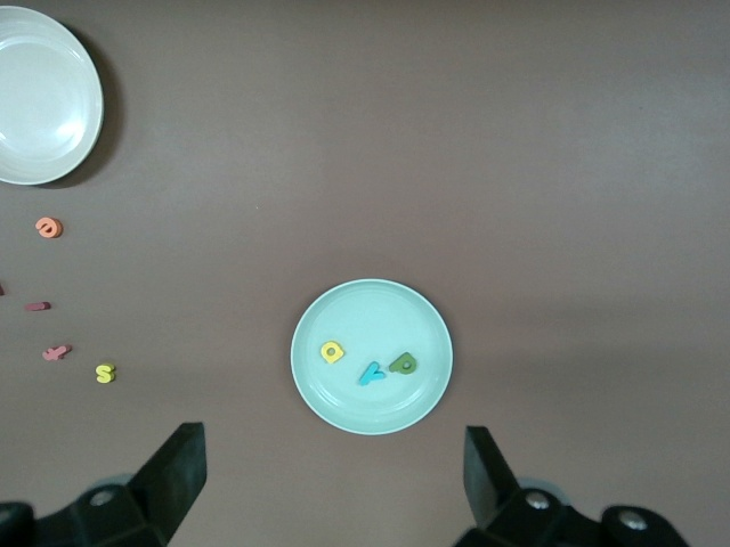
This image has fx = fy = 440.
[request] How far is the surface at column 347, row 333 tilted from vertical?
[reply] 88°.
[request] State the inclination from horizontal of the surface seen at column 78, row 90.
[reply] 7°.
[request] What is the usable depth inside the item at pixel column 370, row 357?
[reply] 1.9 centimeters.
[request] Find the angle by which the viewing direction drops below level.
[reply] 82°.
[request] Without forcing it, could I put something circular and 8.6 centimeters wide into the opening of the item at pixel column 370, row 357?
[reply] Yes.
